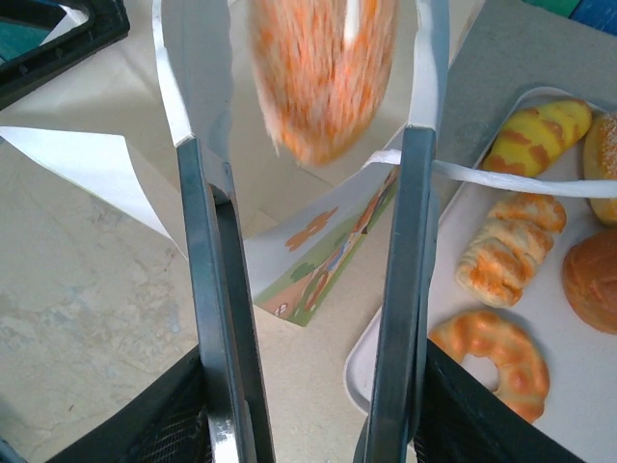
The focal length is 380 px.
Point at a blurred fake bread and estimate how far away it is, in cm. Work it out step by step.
Position in the image: (323, 68)
Edges: (255, 82), (388, 82)
Size in the image = 388 - 255 = 133 px
Actual size: about 4.8 cm
Depth = focal length * actual size / size in the image = 380 * 4.8 / 133 = 13.7 cm
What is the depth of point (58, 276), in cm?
40.7
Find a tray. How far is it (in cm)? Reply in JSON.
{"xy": [583, 381], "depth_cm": 32.5}
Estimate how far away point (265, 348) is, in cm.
36.4
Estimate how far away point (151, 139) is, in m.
0.180
